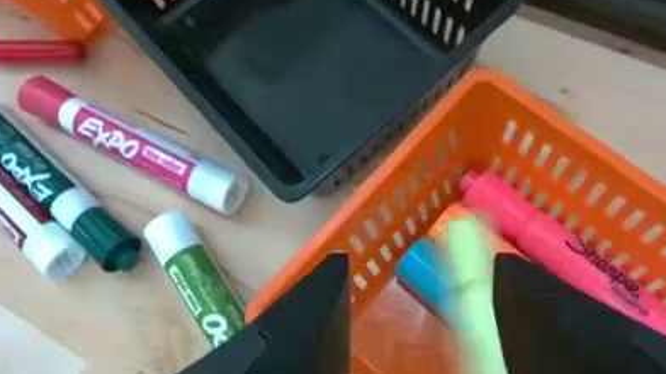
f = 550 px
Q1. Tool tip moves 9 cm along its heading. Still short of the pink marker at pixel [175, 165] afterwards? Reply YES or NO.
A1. YES.

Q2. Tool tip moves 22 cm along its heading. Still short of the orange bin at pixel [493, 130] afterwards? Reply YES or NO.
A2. NO.

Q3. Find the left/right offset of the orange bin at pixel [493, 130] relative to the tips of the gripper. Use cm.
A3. Right 3.3 cm.

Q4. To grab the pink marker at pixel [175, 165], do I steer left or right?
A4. Left.

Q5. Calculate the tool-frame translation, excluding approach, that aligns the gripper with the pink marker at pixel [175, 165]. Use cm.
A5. Left 9.1 cm, down 2.0 cm.

